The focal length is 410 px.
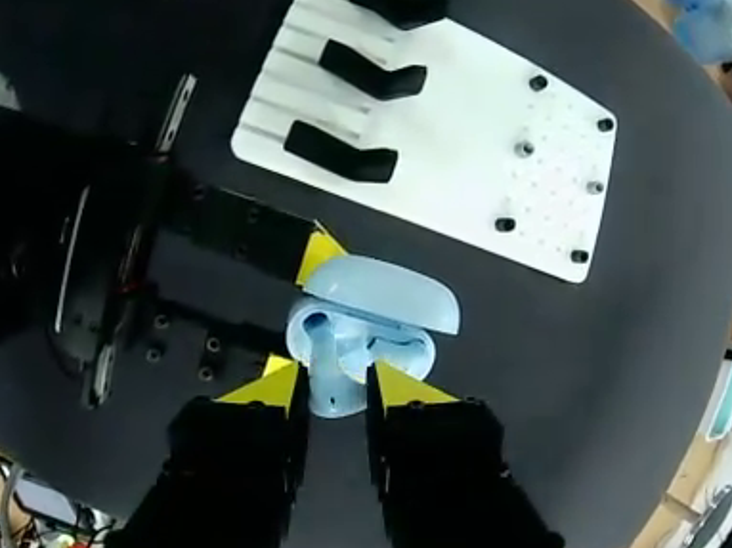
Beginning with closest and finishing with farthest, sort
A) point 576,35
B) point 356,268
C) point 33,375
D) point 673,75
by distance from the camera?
point 356,268 → point 33,375 → point 576,35 → point 673,75

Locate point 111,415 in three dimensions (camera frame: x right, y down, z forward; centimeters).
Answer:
(-18.6, 11.3, 24.7)

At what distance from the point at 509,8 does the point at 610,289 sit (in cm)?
26.7

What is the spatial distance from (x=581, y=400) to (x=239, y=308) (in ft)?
1.026

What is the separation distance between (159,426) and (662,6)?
228.1 cm

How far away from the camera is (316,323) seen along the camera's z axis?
0.427 feet

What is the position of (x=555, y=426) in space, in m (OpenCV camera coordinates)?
(0.175, 0.147, 0.329)

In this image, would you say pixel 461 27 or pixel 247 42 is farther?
pixel 461 27

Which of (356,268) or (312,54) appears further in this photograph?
(312,54)

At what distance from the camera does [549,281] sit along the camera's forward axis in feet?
1.008

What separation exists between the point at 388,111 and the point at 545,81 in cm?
13.3

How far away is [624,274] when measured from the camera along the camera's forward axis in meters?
0.327

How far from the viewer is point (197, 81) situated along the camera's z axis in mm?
236

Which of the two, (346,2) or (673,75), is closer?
(346,2)

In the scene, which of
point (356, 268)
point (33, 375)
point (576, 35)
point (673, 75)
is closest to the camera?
point (356, 268)

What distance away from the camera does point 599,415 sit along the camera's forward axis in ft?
1.123

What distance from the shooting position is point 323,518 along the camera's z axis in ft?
0.963

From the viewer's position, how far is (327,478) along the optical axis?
0.948 feet

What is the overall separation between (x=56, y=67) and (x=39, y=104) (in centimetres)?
3.1

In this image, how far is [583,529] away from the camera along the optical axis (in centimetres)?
37.0

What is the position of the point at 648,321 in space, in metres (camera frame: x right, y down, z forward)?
(0.292, 0.060, 0.344)

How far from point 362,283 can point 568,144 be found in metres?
0.267

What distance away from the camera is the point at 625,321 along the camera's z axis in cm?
33.5
